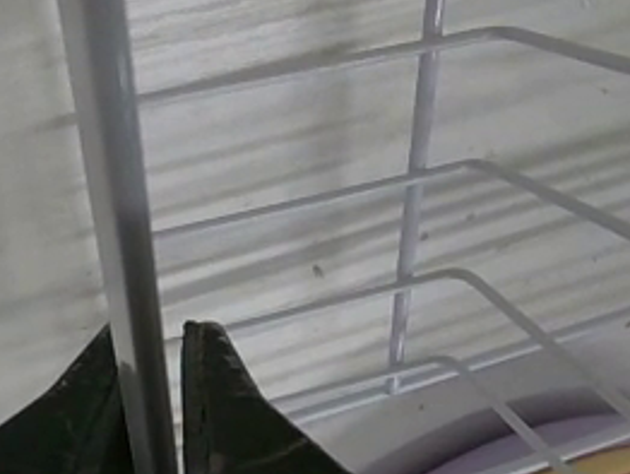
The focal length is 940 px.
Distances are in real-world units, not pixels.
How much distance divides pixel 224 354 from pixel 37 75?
0.082 m

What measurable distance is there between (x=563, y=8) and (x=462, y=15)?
0.089ft

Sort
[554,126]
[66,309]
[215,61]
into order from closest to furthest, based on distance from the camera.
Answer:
1. [215,61]
2. [66,309]
3. [554,126]

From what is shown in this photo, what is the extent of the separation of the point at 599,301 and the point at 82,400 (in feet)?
0.789

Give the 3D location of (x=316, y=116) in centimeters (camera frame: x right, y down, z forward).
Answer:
(0.0, -2.7, 21.4)

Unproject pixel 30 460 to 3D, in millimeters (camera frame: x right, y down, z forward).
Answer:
(-27, 21, 86)

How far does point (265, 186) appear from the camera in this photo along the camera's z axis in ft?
0.723

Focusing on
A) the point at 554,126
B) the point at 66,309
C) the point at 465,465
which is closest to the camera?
the point at 66,309

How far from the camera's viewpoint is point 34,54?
173 mm

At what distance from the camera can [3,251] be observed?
7.83 inches

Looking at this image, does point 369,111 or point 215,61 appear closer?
point 215,61

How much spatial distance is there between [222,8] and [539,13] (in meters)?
0.079

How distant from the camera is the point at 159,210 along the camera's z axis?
211 millimetres

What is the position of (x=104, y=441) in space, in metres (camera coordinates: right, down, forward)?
(-0.021, 0.020, 0.092)

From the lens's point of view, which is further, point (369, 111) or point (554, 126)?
point (554, 126)

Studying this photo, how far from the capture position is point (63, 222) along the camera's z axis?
201mm

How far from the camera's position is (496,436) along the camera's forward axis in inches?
13.32

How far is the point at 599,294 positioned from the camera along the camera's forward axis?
0.310 m

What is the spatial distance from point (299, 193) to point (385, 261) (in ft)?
0.133

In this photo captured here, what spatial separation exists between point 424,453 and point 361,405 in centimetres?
4.6

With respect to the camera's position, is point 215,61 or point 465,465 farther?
point 465,465

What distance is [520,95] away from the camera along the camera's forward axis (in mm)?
238

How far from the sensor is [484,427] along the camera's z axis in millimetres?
332
